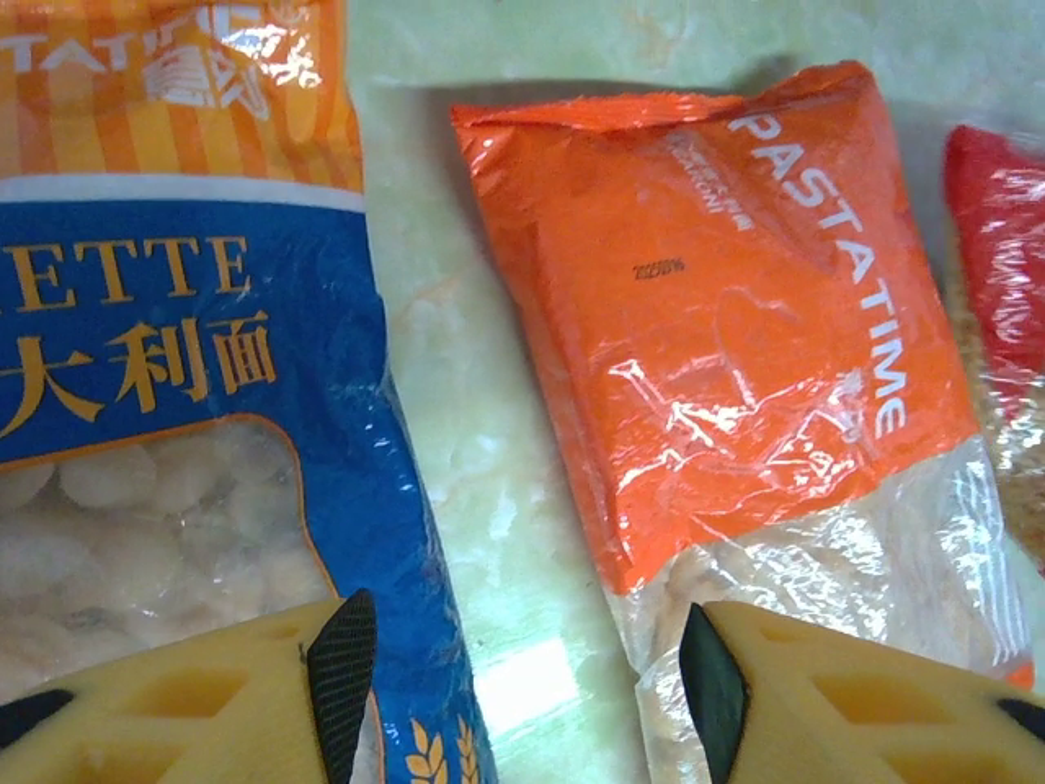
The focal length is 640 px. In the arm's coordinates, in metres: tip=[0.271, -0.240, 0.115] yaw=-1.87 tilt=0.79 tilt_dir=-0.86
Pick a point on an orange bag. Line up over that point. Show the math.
Orange bag: at (719, 327)
Going straight down, the gripper lands at: (389, 545)
Offset right in the picture ≈ 0.091 m
Offset up in the picture ≈ 0.062 m
Picture right, in the arm's axes = (cos(yaw), sin(yaw)) = (cos(-1.87), sin(-1.87)) = (-0.295, -0.956)
Picture up, in the arm's axes = (-sin(yaw), cos(yaw)) = (0.956, -0.295)
Move = offset right · picture right + offset up · picture up = 0.091 · (-0.295, -0.956) + 0.062 · (0.956, -0.295) = (0.032, -0.105) m
Goal = tip + move = (0.271, -0.240) + (0.032, -0.105) = (0.303, -0.345) m
Distance to move = √(0.032² + (-0.105)²) = 0.110 m
Lined up already (within 0.02 m)? 0.110 ≥ 0.02, so no
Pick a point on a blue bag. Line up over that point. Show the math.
Blue bag: at (164, 409)
Going straight down, the gripper lands at: (389, 545)
Offset right in the picture ≈ -0.052 m
Offset up in the picture ≈ 0.029 m
Picture right, in the arm's axes = (cos(yaw), sin(yaw)) = (cos(-1.87), sin(-1.87)) = (-0.295, -0.956)
Picture up, in the arm's axes = (-sin(yaw), cos(yaw)) = (0.956, -0.295)
Move = offset right · picture right + offset up · picture up = -0.052 · (-0.295, -0.956) + 0.029 · (0.956, -0.295) = (0.043, 0.041) m
Goal = tip + move = (0.271, -0.240) + (0.043, 0.041) = (0.314, -0.199) m
Distance to move = √(0.043² + 0.041²) = 0.059 m
Lined up already (within 0.02 m)? 0.059 ≥ 0.02, so no
